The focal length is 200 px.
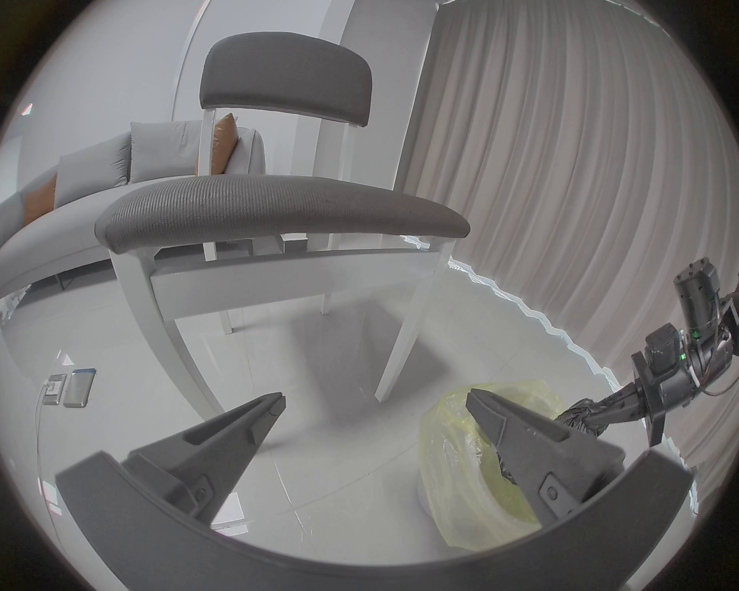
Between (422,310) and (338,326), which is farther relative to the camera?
(338,326)

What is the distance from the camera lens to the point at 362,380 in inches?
20.17

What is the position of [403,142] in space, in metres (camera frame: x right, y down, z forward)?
(0.331, -1.577, 1.710)

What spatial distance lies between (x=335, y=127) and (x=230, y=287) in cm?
184.7

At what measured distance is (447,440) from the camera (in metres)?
0.218

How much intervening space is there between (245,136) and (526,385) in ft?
3.980

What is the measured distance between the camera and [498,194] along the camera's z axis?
1179 millimetres

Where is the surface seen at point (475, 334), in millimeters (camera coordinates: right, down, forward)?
(450, 159, 795)

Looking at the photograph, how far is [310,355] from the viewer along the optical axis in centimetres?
54.6

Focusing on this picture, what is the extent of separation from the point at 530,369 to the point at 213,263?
992mm

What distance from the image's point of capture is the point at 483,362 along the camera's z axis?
0.655 m

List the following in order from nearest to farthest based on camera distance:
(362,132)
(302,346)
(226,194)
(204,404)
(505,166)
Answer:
(226,194) → (204,404) → (302,346) → (505,166) → (362,132)

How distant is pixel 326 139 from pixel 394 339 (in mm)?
1659

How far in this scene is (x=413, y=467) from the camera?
1.115 ft

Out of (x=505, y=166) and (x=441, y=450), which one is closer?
(x=441, y=450)

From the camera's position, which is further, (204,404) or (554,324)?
(554,324)

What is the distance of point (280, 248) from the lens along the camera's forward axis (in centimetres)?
110.1

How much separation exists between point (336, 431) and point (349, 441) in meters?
0.036

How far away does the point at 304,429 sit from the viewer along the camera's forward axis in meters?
0.371

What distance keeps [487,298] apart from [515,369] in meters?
0.590

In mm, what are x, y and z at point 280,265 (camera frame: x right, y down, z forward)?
(-74, -26, 154)

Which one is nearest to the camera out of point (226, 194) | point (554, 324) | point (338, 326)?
point (226, 194)

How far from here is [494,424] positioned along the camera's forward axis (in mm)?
62
